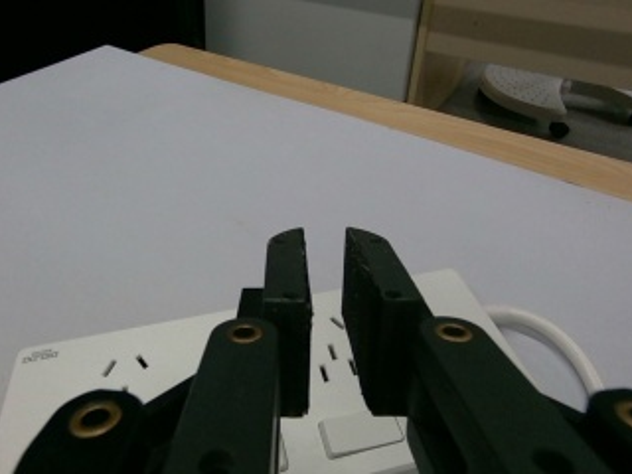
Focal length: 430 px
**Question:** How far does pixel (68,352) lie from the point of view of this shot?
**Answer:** 7.1 in.

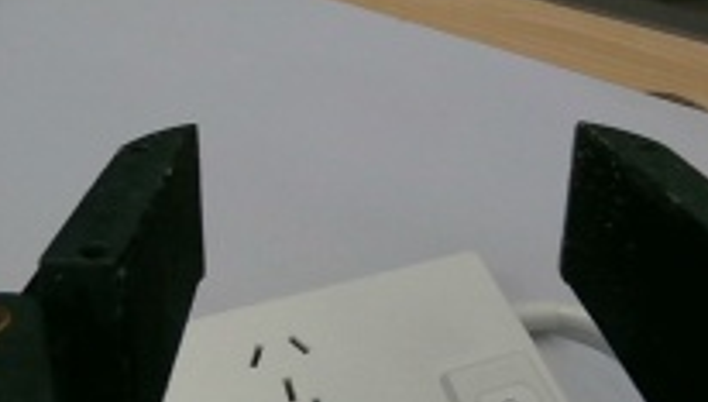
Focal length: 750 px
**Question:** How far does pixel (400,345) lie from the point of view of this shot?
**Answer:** 9.3 in.

